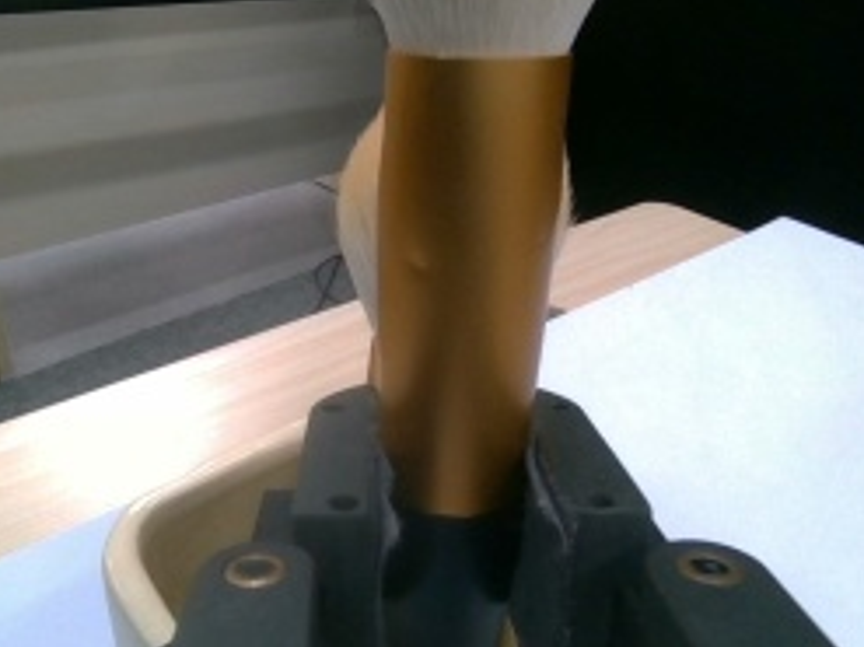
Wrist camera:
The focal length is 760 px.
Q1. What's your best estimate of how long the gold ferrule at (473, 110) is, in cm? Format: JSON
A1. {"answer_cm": 5.0}

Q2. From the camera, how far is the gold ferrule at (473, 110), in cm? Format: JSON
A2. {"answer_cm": 7.4}

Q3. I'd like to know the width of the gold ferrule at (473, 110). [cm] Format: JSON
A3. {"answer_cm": 1.8}

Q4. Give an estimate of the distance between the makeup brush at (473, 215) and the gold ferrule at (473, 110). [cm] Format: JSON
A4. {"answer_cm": 1.0}

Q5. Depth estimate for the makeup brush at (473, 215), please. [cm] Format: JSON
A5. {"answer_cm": 7.8}

